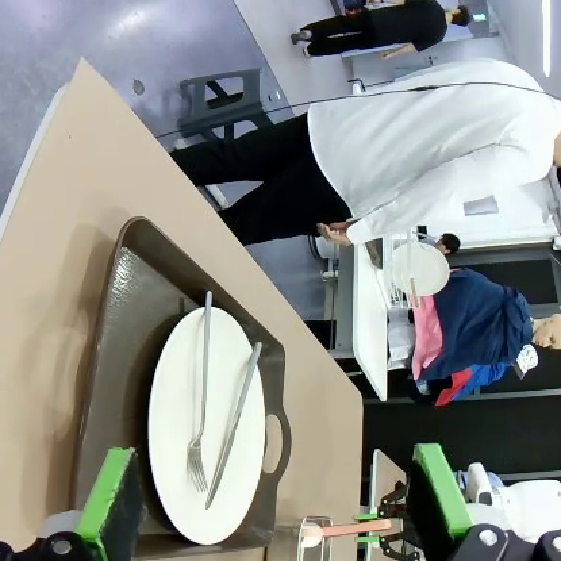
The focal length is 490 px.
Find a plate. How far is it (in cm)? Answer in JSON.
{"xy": [419, 261], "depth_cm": 195.8}
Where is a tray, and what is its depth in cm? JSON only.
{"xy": [154, 284], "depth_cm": 46.4}
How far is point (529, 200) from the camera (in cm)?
504.7
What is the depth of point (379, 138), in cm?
123.3
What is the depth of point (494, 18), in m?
6.036
